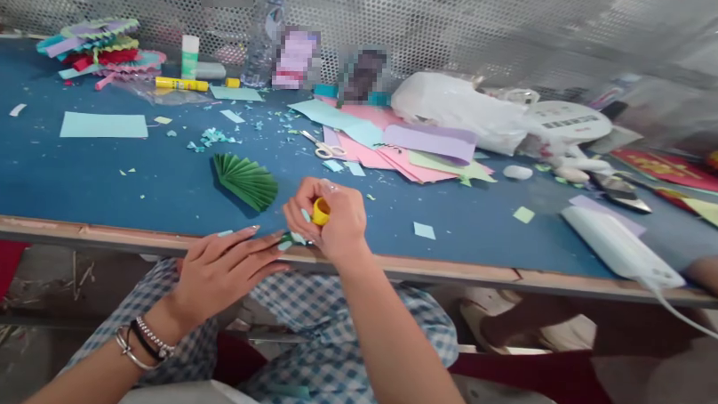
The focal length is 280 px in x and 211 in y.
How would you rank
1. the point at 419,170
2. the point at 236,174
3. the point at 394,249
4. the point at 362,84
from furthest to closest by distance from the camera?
the point at 362,84 > the point at 419,170 > the point at 394,249 > the point at 236,174

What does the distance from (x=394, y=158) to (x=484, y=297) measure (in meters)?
1.487

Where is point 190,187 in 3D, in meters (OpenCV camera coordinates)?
(-0.193, -0.019, 0.289)

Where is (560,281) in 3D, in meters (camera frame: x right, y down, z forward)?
(0.239, 0.128, 0.485)

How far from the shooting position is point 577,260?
1.745ft

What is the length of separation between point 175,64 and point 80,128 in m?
0.402

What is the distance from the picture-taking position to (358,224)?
236mm

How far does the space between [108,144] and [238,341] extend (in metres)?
0.924

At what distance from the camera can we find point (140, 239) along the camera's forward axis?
22.6 centimetres

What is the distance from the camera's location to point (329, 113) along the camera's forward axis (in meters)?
0.596

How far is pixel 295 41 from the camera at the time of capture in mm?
548

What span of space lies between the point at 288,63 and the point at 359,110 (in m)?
0.215

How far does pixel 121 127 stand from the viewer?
0.301 meters

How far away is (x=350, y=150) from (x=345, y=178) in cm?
9.7

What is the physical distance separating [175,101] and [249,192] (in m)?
0.304

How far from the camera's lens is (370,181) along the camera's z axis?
46.2cm

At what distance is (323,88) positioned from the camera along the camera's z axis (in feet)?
2.301

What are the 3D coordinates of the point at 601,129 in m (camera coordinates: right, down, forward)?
(0.502, -0.220, 0.807)

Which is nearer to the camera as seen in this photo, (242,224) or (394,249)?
(242,224)

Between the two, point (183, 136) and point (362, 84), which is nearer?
point (183, 136)

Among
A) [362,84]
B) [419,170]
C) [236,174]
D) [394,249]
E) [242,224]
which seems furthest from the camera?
[362,84]

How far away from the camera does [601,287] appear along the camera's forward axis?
0.518 m
